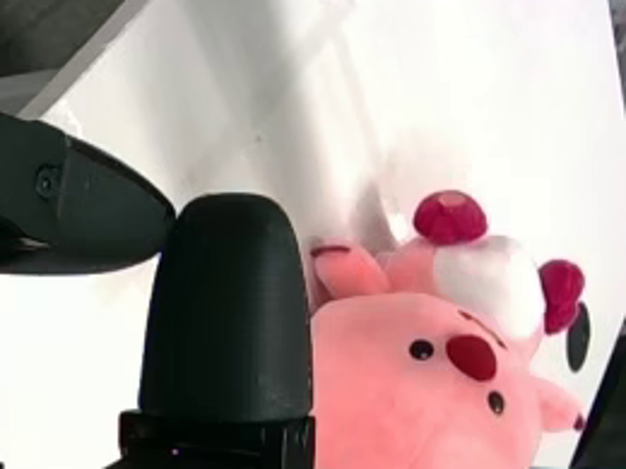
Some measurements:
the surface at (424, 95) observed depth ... 58.8 cm.
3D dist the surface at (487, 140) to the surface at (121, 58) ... 36.1 cm.
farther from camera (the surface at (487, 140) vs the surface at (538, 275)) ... The surface at (487, 140).
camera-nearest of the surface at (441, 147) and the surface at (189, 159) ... The surface at (189, 159).
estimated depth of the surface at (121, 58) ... 36.4 cm.
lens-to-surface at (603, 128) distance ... 89.4 cm.
